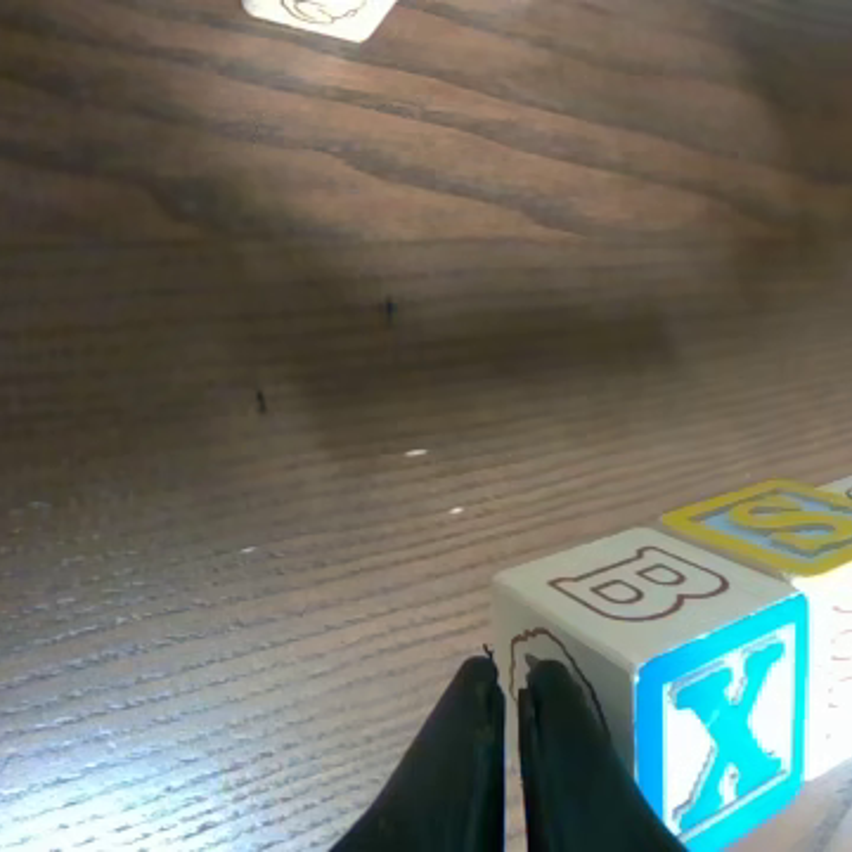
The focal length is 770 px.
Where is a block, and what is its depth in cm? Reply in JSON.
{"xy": [678, 630], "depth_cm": 8.7}
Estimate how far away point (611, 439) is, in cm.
21.9
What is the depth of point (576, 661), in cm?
8.9
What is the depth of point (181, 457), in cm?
15.6
